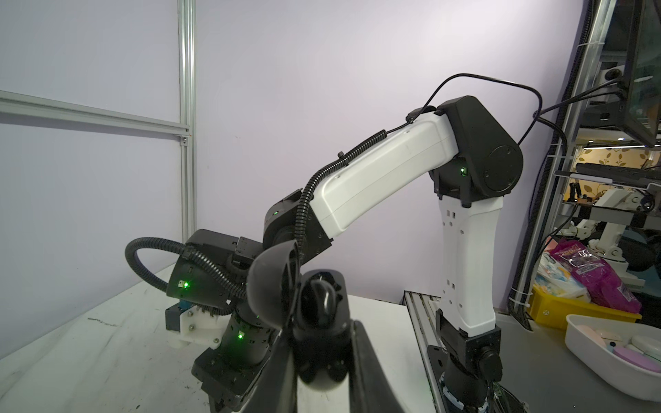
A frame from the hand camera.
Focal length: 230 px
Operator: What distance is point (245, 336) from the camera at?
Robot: around 26.1 centimeters
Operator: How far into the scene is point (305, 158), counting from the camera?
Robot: around 69.5 centimeters
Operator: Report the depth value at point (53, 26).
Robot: around 40.4 centimeters
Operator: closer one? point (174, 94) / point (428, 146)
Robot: point (428, 146)
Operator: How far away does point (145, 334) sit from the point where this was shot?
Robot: around 45.6 centimeters
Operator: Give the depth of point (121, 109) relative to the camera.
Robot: around 53.2 centimeters
